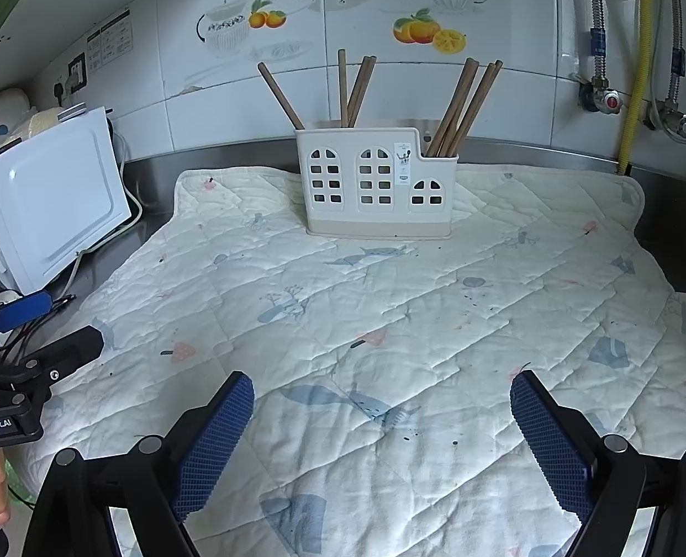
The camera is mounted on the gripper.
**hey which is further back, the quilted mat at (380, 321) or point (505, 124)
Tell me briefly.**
The farther one is point (505, 124).

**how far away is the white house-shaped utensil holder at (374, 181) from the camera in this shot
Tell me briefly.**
The white house-shaped utensil holder at (374, 181) sits about 15.3 inches away.

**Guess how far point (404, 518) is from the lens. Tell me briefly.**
That's 6.2 inches.

